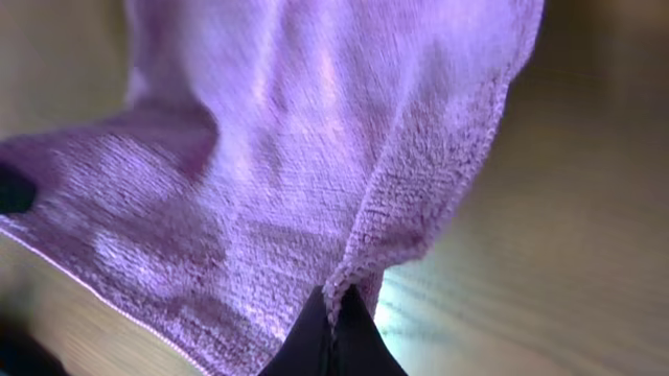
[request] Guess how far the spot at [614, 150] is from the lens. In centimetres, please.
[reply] Around 16.0 centimetres
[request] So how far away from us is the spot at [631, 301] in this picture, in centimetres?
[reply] Around 16.4 centimetres
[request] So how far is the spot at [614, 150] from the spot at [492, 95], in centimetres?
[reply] Around 6.9 centimetres
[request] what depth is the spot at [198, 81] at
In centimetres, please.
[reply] Around 22.5 centimetres
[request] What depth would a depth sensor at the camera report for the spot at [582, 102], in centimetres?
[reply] Around 16.3 centimetres
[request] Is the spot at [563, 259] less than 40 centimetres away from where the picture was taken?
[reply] Yep
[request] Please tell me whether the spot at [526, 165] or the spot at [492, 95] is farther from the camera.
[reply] The spot at [526, 165]
